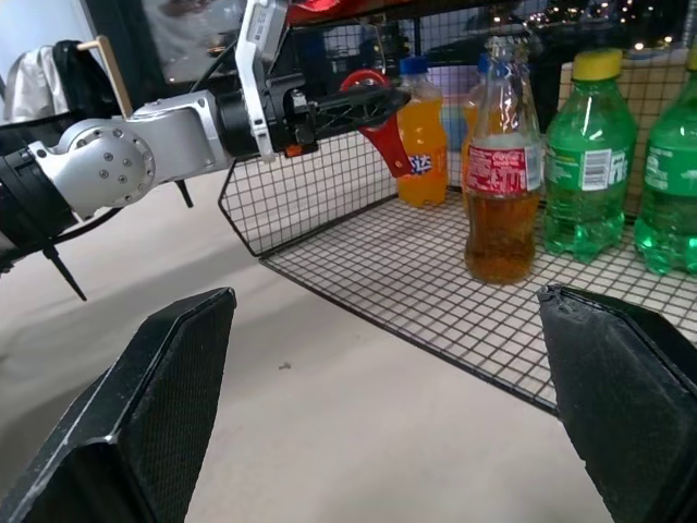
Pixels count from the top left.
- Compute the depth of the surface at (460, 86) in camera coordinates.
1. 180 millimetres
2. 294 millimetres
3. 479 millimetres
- 3. 479 millimetres
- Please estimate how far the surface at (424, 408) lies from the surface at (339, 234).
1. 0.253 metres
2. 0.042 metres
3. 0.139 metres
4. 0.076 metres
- 1. 0.253 metres
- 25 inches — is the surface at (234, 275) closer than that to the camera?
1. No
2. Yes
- 2. Yes
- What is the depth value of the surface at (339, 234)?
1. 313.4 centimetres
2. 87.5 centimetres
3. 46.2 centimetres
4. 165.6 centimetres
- 3. 46.2 centimetres
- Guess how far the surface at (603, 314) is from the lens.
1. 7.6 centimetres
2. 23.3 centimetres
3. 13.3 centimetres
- 1. 7.6 centimetres
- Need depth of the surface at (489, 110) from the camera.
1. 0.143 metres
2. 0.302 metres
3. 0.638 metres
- 2. 0.302 metres
